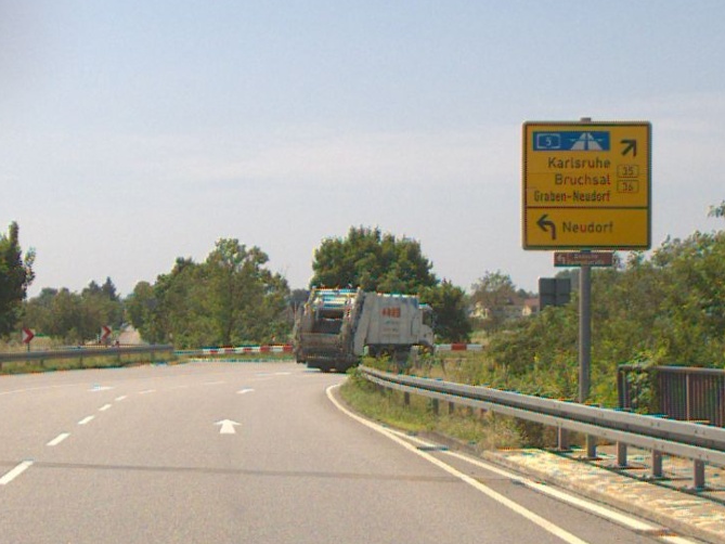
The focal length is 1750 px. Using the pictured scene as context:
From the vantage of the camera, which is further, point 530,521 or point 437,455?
point 437,455

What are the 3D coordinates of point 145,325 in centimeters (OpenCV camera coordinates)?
(-945, 221, 7568)

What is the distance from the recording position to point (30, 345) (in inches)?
2657

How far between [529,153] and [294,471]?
7343mm

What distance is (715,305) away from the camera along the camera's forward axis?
31640 millimetres

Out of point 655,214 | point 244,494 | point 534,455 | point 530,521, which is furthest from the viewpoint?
point 655,214

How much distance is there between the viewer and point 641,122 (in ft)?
81.2

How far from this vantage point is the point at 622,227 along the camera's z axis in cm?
2472

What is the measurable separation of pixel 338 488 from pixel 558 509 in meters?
2.60

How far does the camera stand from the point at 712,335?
3138cm

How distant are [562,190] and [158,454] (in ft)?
23.0

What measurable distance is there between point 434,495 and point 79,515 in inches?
149

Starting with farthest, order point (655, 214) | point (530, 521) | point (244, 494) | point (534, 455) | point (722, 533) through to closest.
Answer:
point (655, 214)
point (534, 455)
point (244, 494)
point (530, 521)
point (722, 533)

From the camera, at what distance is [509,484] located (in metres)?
18.0

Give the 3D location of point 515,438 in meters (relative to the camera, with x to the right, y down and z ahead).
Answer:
(1.96, 2.04, 22.66)

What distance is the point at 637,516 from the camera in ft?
48.9

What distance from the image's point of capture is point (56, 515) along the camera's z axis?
46.3ft

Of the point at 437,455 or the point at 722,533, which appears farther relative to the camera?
the point at 437,455

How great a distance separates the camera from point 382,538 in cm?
1291

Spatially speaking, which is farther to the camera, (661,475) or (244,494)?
(661,475)

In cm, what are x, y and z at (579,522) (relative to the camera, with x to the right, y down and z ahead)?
(177, 196, 1441)

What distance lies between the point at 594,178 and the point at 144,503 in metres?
11.2

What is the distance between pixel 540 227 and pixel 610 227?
99 centimetres
